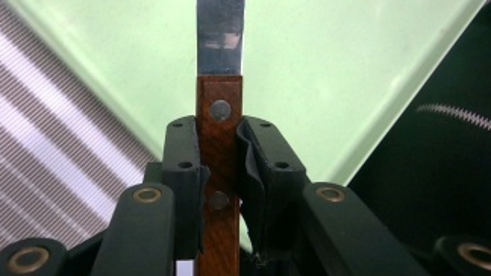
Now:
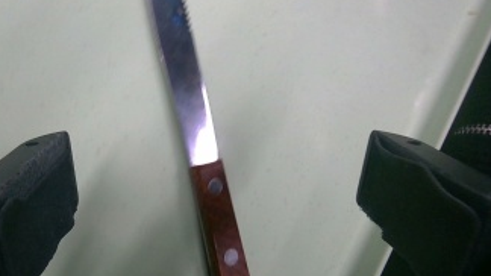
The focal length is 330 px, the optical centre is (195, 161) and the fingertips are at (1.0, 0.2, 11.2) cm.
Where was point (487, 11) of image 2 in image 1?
[453, 30]
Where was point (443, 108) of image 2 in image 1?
[409, 89]
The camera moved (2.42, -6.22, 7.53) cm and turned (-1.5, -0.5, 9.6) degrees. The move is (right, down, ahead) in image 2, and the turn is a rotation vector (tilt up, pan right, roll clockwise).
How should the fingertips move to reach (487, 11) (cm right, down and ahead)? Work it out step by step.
Match in image 1: (453, 30)
Lens distortion: small
Without the rotation = (453, 30) rotated by (1.5, 0.5, -9.6) degrees = (434, -23)
Parallax in x = 434 - 487 = -53 px
Pixels from centre = 434 - 195 = 239 px
Depth = (focal length * move right - pixels from centre * move ahead) / parallax = (330 * 2.42 - 239 * 7.53) / (-53) = (798.6 - 1799.67) / (-53) = -1001.07 / (-53) = 18.9 cm
Right of the camera = (x - centre x) * depth / focal length = (487 - 195) * 18.9 / 330 = 16.7 cm
Down from the camera = (y - centre y) * depth / focal length = (11 - 161) * 18.9 / 330 = -8.6 cm
From the fingertips = (right, down, depth) - fingertips = (16.7, -8.6, 18.9) - (1.0, 0.2, 11.2) = (15.7, -8.8, 7.7) cm
Would closing now pinch that exact spot? no
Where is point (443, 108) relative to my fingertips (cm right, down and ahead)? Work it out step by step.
Match in image 1: (409, 89)
Lens distortion: small
Without the rotation = (409, 89) rotated by (1.5, 0.5, -9.6) degrees = (399, 44)
Parallax in y = 44 - 108 = -64 px
Pixels from centre = 44 - 161 = -117 px
Depth = (focal length * move down - pixels from centre * move ahead) / parallax = (330 * (-6.22) - (-117) * 7.53) / (-64) = (-2052.6 - (-881.01)) / (-64) = -1171.59 / (-64) = 18.3 cm
Right of the camera ~ 13.9 cm
Down from the camera ~ -3.0 cm
From the fingertips = (right, down, depth) - fingertips = (13.9, -3.0, 18.3) - (1.0, 0.2, 11.2) = (12.9, -3.2, 7.1) cm
Would closing now pinch that exact spot? no
